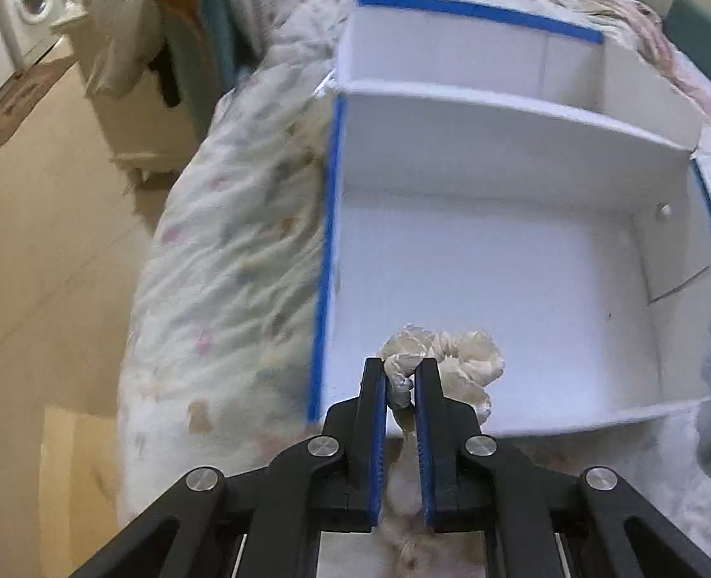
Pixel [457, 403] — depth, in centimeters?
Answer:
about 9.7 cm
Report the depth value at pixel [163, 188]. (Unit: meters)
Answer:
about 1.035 m
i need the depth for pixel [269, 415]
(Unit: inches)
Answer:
about 11.2 in
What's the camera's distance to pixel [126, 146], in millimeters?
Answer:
about 872 mm
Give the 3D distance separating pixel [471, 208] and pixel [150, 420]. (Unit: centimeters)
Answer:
about 34.7 cm
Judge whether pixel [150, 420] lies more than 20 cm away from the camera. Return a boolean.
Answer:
true
